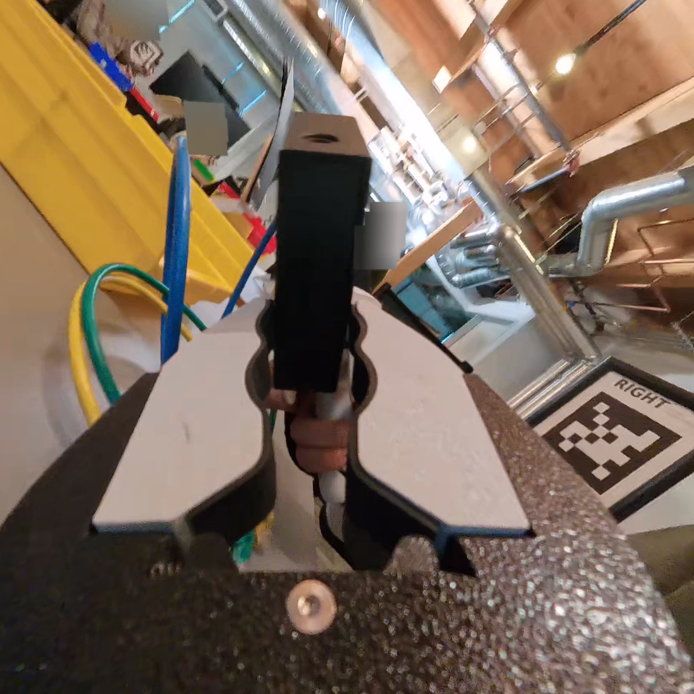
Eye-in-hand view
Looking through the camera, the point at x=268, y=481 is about 7.5 centimetres away.
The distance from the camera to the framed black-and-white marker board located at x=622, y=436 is 71.4 centimetres.
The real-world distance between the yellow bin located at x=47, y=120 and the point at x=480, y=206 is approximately 410.9 centimetres.
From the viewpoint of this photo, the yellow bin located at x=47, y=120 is 28.4 centimetres away.
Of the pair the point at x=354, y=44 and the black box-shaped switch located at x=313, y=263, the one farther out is the point at x=354, y=44.
